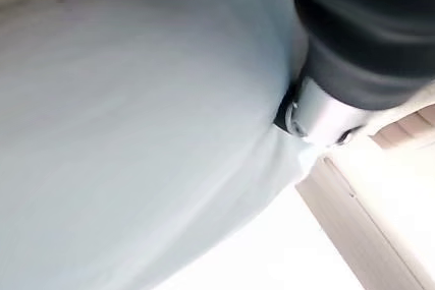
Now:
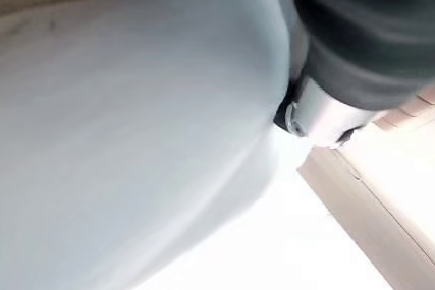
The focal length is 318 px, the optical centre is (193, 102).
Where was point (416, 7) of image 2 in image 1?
moved
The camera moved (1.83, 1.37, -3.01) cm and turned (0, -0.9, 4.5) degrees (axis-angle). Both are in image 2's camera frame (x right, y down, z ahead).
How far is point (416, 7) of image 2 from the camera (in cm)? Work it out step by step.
In image 1: it moved, so can't triangulate
Depth ≈ 14.0 cm
